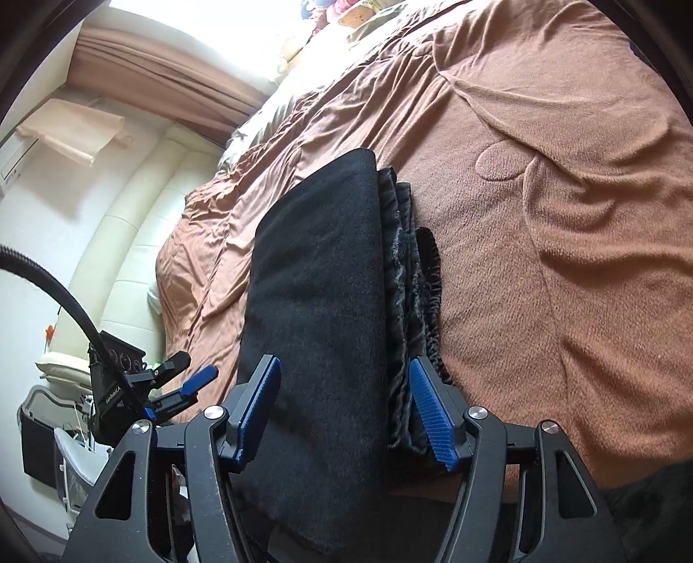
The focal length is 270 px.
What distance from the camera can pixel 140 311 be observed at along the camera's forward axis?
3.315 ft

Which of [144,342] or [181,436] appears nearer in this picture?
[181,436]

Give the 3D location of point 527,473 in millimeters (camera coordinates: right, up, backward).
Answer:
(55, -54, -54)

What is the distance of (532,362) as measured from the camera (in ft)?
0.451

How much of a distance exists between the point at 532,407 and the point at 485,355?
1.97 inches

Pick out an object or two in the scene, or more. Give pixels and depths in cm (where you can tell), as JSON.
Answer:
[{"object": "cream padded headboard", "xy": [129, 224], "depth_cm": 111.6}, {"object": "bed", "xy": [563, 260]}]

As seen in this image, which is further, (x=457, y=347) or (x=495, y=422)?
(x=457, y=347)

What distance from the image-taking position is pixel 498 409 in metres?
0.142

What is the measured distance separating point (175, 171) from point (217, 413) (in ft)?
6.432

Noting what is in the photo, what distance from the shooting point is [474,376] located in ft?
0.533

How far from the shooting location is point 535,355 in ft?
0.449

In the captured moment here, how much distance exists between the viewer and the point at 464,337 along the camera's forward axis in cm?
17.6

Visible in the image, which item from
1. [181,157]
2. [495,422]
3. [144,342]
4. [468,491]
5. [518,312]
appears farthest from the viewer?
[181,157]

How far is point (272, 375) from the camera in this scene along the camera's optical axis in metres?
0.107

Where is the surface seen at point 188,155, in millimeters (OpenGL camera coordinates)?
(-1104, 974, -1496)

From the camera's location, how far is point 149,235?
1176 mm

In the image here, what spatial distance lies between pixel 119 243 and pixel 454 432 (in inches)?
62.66

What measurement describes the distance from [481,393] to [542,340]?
0.176 feet
